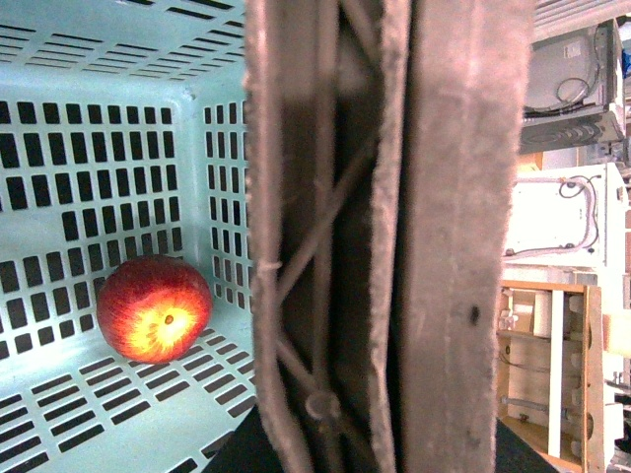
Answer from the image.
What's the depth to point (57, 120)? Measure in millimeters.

252 millimeters

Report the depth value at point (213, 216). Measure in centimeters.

32.0 centimeters

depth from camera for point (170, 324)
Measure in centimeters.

25.4 centimeters

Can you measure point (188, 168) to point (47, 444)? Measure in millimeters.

210 millimeters

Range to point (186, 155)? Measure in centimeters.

32.3 centimeters

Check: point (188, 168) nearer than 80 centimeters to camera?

Yes

